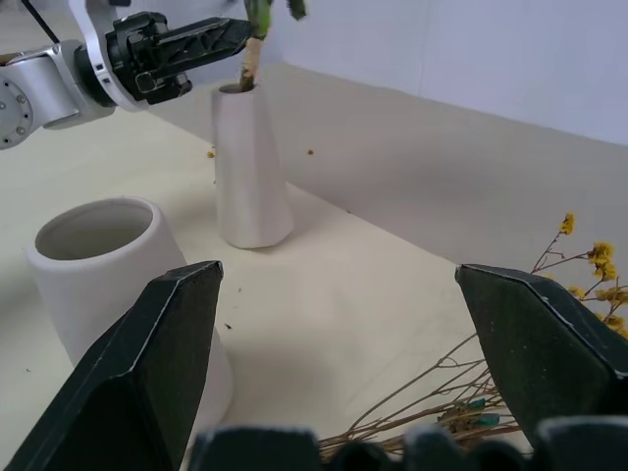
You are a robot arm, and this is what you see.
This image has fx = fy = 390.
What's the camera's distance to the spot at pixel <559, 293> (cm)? 7.1
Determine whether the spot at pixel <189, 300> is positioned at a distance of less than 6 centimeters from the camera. no
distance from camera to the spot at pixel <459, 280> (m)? 0.106
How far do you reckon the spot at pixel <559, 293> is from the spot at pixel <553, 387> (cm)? 1.7
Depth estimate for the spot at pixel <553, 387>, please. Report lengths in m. 0.067
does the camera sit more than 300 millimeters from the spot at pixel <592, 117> yes
